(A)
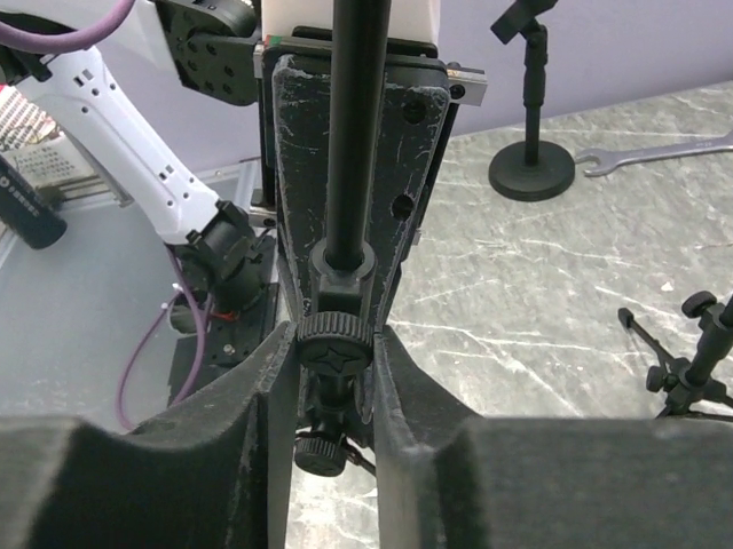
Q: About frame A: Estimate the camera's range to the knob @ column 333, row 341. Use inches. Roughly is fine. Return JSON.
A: {"value_in": 5}
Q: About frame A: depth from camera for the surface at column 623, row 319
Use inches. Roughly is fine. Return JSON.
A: {"value_in": 20}
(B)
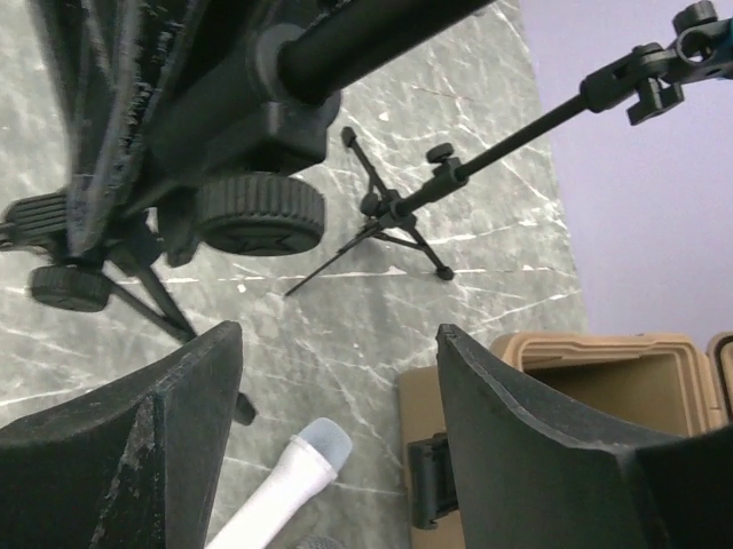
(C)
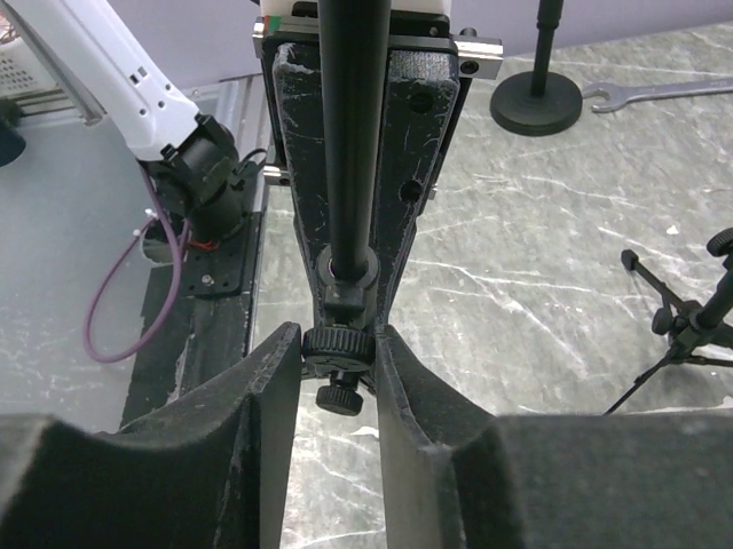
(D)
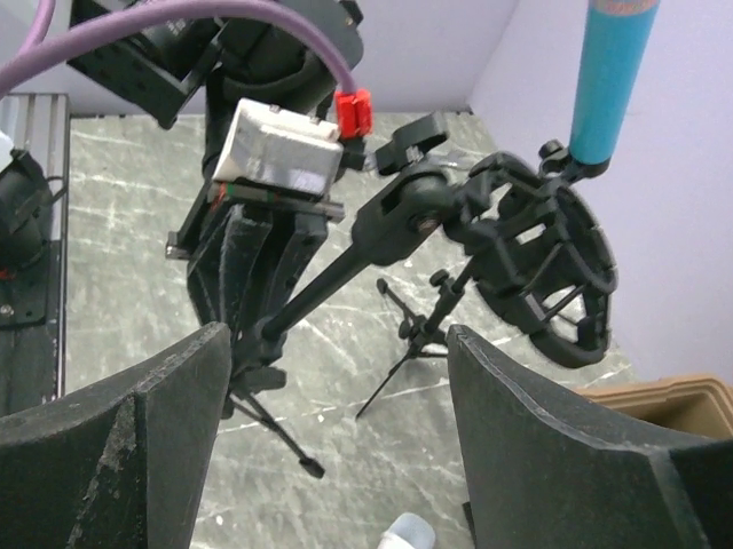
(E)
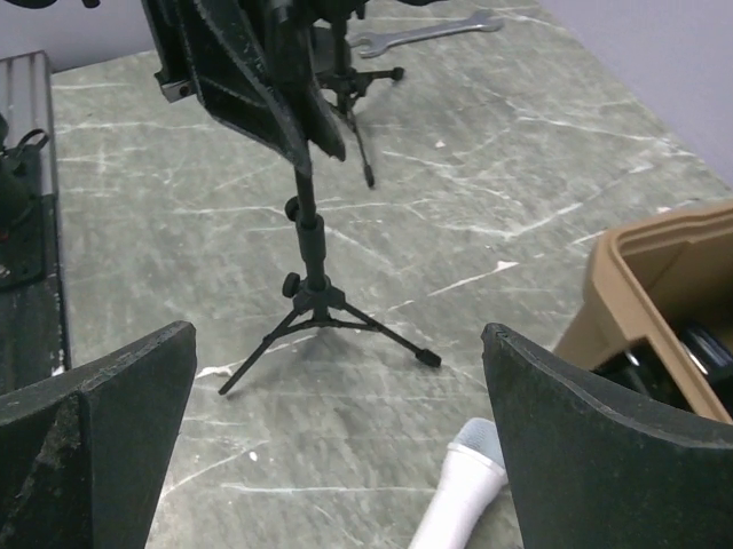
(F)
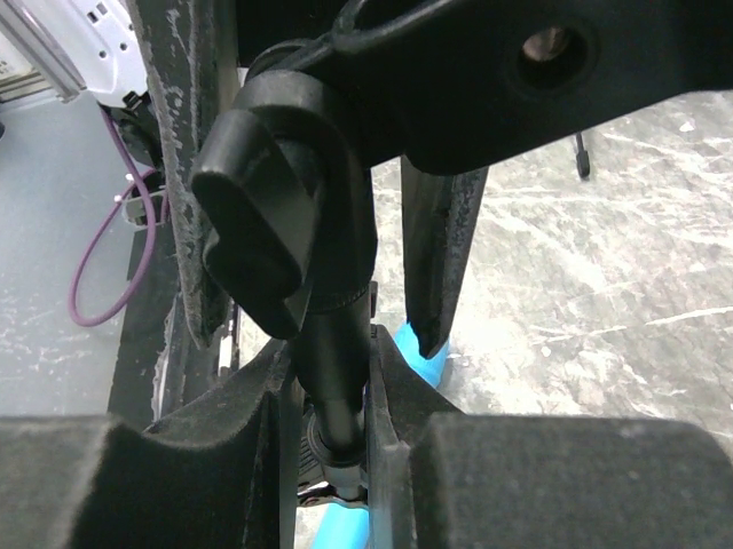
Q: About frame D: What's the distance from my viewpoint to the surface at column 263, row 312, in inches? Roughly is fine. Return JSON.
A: {"value_in": 12}
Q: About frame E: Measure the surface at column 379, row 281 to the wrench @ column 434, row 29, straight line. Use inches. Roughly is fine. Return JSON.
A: {"value_in": 17}
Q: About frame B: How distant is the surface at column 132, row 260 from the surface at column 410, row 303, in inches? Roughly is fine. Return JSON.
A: {"value_in": 16}
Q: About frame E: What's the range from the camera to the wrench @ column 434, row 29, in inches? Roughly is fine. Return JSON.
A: {"value_in": 28}
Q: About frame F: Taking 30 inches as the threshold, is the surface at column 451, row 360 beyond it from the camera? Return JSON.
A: {"value": false}
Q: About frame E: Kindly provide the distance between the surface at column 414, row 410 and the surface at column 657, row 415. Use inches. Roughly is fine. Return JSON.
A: {"value_in": 14}
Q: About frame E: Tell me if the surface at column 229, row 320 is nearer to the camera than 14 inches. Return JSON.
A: {"value": false}
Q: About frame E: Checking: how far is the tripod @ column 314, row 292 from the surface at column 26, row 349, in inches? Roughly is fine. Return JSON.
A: {"value_in": 11}
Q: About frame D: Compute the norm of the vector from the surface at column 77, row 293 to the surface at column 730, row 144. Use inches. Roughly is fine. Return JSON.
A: {"value_in": 30}
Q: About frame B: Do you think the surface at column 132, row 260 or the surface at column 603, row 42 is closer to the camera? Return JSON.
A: {"value": "surface at column 132, row 260"}
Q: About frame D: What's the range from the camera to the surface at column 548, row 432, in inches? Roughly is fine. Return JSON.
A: {"value_in": 3}
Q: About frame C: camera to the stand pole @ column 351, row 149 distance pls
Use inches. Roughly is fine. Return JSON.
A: {"value_in": 4}
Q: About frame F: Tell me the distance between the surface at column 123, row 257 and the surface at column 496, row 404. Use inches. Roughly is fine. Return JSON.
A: {"value_in": 16}
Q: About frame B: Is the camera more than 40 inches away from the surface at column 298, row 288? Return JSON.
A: {"value": false}
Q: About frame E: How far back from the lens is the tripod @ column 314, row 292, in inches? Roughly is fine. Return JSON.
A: {"value_in": 16}
